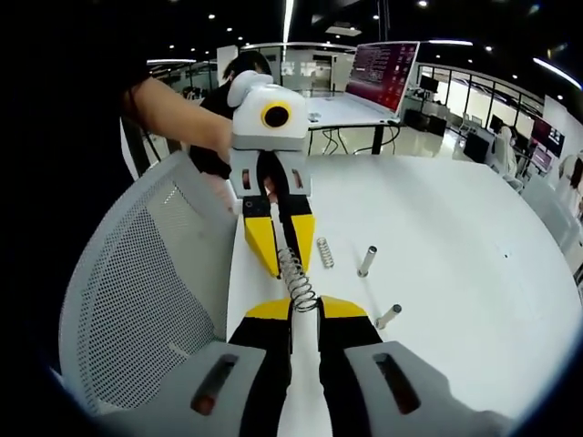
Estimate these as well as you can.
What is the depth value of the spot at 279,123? About 16.3 centimetres
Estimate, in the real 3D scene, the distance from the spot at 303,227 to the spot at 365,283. About 15.5 centimetres
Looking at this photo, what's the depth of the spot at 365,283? About 25.7 centimetres
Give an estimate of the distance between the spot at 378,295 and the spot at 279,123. About 24.9 centimetres
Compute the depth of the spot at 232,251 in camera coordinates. About 32.1 centimetres
